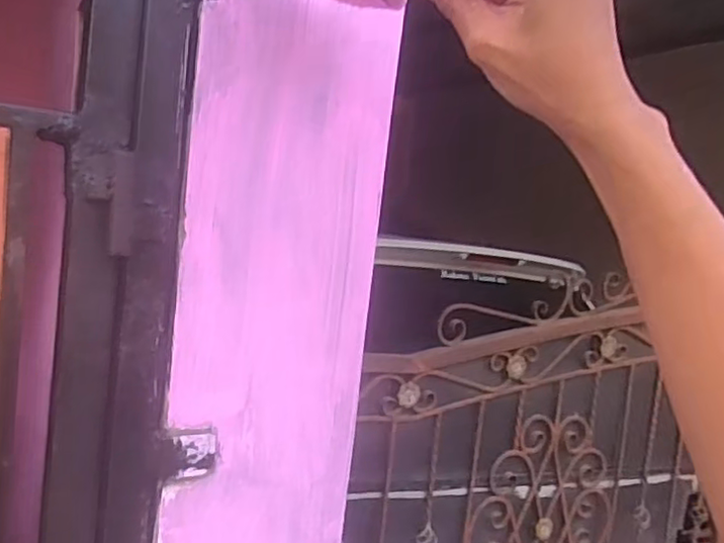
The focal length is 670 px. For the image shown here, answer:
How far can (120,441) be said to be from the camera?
0.46 metres

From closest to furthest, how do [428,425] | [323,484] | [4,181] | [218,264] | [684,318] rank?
[684,318] → [4,181] → [218,264] → [323,484] → [428,425]

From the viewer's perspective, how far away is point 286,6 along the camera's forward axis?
0.49 m

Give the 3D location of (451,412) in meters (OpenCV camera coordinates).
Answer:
(0.206, 0.331, 1.584)

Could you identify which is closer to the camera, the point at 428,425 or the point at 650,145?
the point at 650,145

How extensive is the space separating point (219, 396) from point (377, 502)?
3.711ft

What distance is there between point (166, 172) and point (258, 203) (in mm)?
71

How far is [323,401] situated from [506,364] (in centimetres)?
118.8

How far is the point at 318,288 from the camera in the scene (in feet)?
1.72

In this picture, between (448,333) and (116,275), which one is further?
(448,333)

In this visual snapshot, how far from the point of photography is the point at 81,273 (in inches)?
17.21

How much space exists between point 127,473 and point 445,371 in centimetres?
115.3

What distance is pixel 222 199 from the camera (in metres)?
0.47

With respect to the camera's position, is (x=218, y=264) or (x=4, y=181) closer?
(x=4, y=181)

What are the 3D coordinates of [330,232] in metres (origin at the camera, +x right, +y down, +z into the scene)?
(-0.026, -0.031, 0.527)

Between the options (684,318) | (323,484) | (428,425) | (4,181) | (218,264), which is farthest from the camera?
(428,425)

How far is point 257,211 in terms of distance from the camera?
490 mm

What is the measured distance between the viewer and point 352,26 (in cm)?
52.1

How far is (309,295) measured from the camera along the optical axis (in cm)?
52.2

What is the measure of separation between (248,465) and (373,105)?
29.9 centimetres

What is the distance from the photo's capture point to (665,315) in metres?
0.32

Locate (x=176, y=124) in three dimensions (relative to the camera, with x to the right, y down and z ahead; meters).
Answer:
(-0.131, -0.103, 0.461)

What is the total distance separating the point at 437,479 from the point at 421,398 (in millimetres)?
215
